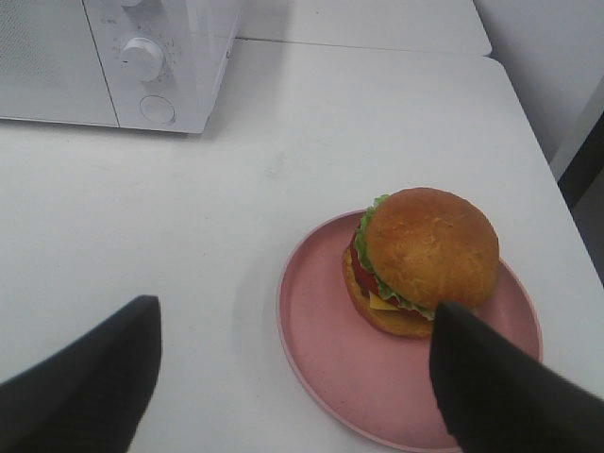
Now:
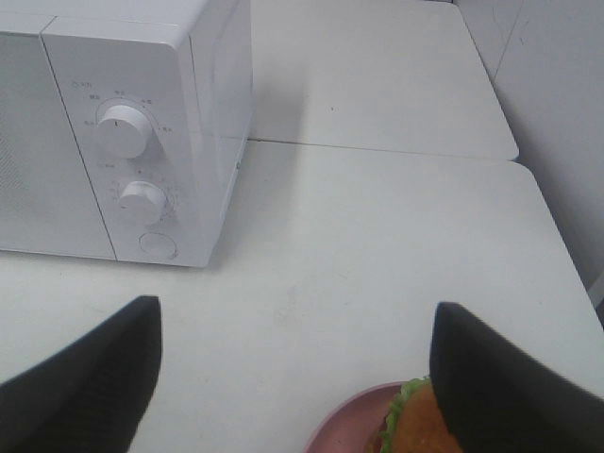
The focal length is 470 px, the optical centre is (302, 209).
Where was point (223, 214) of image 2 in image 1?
[215, 92]
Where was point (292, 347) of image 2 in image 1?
[280, 195]
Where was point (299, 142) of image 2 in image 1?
[285, 41]
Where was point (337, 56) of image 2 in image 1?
out of view
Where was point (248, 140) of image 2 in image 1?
[237, 37]
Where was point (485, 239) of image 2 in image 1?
[455, 116]
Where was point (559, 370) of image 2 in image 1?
[513, 210]
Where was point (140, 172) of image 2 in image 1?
[139, 27]
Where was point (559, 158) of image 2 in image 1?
[527, 51]
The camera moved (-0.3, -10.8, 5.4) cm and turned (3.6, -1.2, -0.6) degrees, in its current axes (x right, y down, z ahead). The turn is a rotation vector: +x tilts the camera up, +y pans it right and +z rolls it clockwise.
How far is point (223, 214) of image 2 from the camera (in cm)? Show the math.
Same point in image 1: (215, 92)
Lens distortion: small
With the camera's turn undone = (215, 92) rotated by (-3.6, 1.2, 0.6) degrees = (227, 122)
Disparity in y = 122 - 214 = -92 px
Pixels from centre = 122 - 209 = -87 px
Depth = (focal length * move down - pixels from centre * move ahead) / disparity = (470 * (-10.8) - (-87) * 5.4) / (-92) = (-5076 - (-469.8)) / (-92) = -4606.2 / (-92) = 50.1 cm
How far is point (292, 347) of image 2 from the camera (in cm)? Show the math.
Same point in image 1: (280, 195)
Lens distortion: small
With the camera's turn undone = (280, 195) rotated by (-3.6, 1.2, 0.6) degrees = (290, 224)
Disparity in y = 224 - 347 = -123 px
Pixels from centre = 224 - 209 = 15 px
Depth = (focal length * move down - pixels from centre * move ahead) / disparity = (470 * (-10.8) - 15 * 5.4) / (-123) = (-5076 - 81) / (-123) = -5157 / (-123) = 41.9 cm
